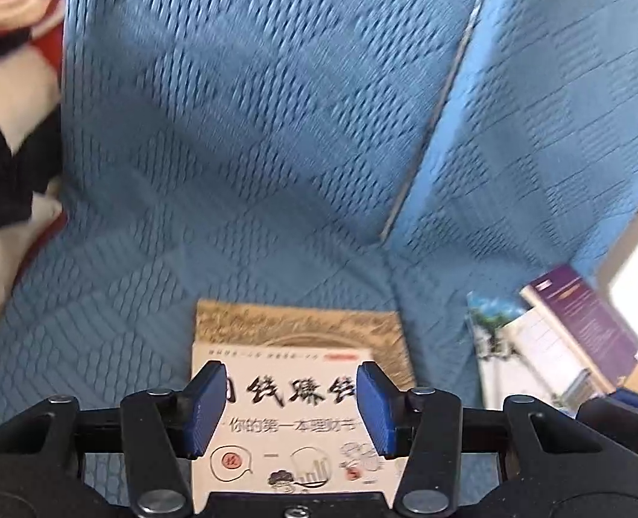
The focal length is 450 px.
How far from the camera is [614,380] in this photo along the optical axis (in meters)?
0.441

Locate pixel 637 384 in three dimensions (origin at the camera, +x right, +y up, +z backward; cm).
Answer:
(40.6, -15.6, -45.0)

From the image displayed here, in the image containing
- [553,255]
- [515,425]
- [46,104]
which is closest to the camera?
[515,425]

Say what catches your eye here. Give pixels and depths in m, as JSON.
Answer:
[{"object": "white-covered book", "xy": [298, 412], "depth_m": 0.315}, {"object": "blue sofa seat", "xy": [105, 339], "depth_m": 0.324}, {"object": "white-and-tan book", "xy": [298, 359], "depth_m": 0.347}, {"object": "brochure", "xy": [521, 359], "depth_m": 0.434}, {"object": "purple book", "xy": [593, 327], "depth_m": 0.498}]

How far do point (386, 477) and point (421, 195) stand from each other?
27.1 cm

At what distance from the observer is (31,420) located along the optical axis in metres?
0.076

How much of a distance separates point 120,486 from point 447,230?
39.4 centimetres

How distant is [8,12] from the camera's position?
303 millimetres

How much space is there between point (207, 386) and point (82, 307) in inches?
10.89

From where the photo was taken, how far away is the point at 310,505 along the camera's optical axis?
6.0 cm

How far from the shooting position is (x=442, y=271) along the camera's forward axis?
0.502 m

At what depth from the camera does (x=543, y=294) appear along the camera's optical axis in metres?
0.503

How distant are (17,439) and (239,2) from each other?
1.165 ft

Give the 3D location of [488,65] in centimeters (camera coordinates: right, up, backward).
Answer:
(15.0, 16.9, -35.1)

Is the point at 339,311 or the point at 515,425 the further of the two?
the point at 339,311

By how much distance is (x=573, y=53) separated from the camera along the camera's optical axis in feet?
1.167

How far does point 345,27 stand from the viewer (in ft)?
1.137

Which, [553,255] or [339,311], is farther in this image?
[553,255]
